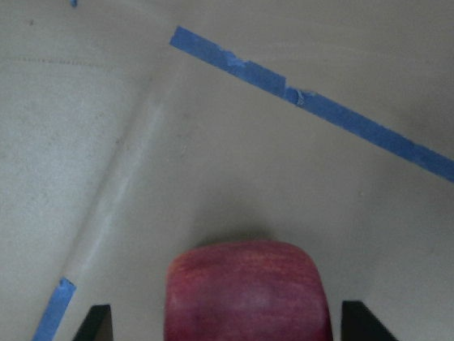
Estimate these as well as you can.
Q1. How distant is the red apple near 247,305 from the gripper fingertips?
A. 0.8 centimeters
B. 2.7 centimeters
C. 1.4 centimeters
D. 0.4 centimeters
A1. B

